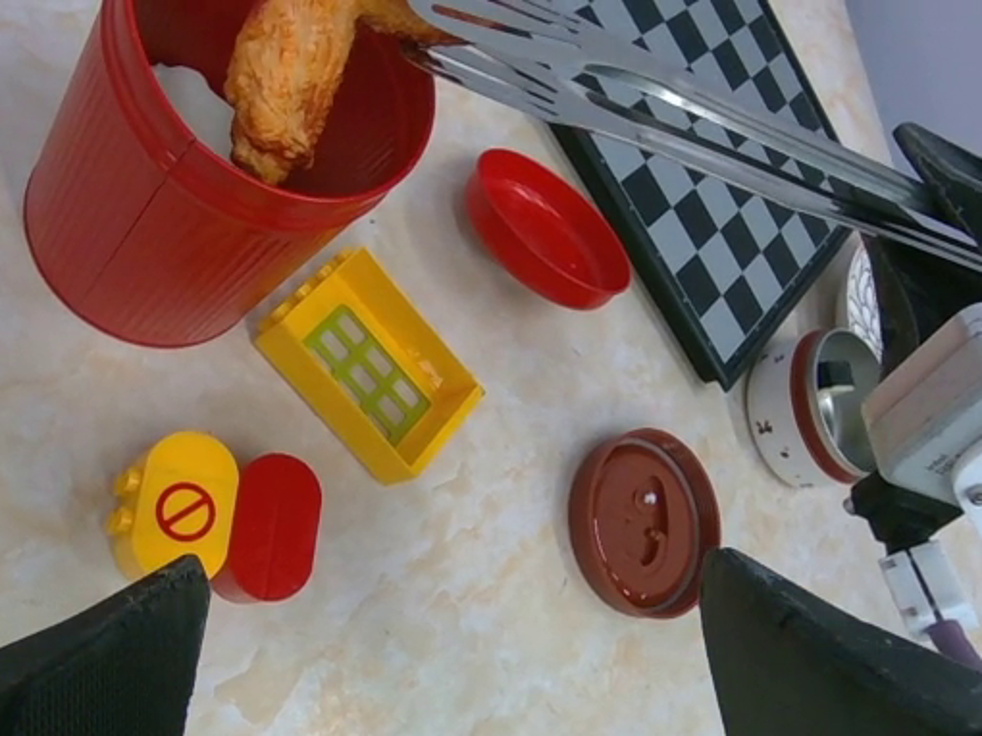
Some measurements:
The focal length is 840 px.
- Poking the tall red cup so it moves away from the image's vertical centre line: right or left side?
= right
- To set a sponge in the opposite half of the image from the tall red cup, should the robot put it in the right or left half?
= right
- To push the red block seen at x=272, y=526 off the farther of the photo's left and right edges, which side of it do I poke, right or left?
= left
